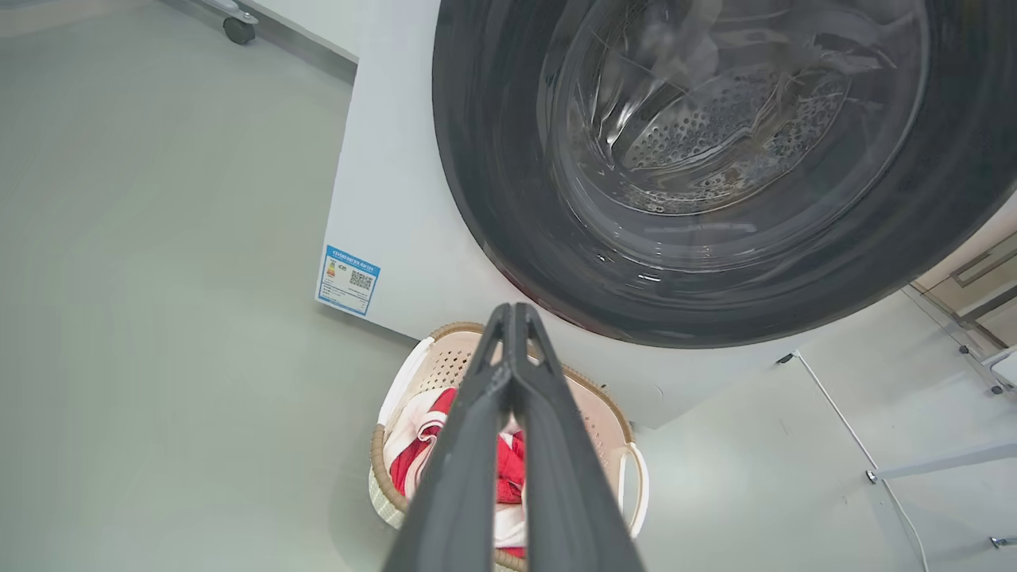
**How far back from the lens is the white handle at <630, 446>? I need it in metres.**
0.489m

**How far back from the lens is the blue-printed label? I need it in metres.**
0.523m

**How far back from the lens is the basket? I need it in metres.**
0.499m

